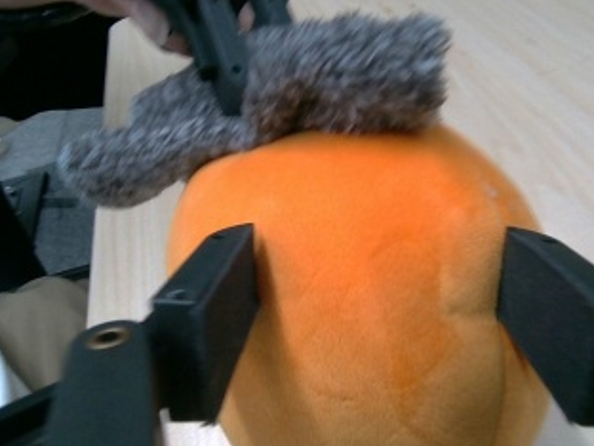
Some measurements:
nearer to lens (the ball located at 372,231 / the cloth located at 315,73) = ball
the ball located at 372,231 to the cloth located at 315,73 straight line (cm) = 5
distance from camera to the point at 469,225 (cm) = 9
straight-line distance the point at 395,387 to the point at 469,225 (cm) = 4
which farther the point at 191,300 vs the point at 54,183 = point at 54,183
